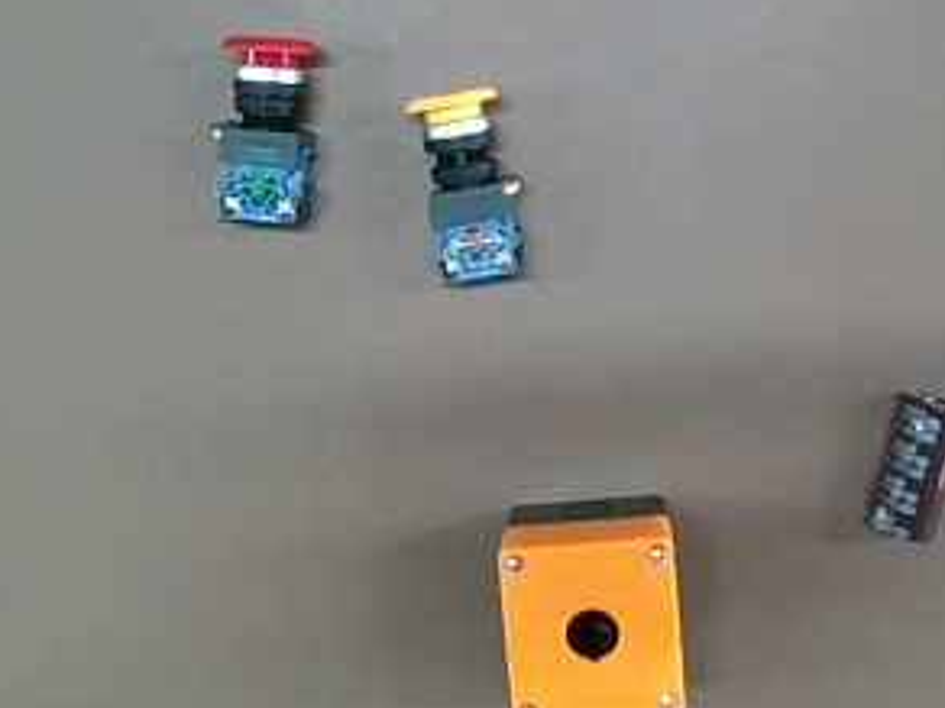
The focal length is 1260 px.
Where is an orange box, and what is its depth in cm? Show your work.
Pixel: (587, 567)
Endpoints: (502, 619), (677, 606)
Size in pixels = √((677 − 502)² + (619 − 606)²) = 175 px
Physical size ≈ 7.1 cm
Depth = focal length × physical size / size in pixels = 1260 × 7.1 / 175 = 51.1 cm
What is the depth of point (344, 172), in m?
0.54
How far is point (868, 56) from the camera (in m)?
0.54
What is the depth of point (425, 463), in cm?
56.5
